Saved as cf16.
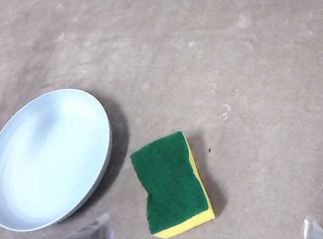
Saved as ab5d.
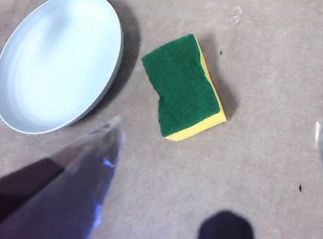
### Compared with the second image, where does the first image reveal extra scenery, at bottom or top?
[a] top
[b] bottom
a

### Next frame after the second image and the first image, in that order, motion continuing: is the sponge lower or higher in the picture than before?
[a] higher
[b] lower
b

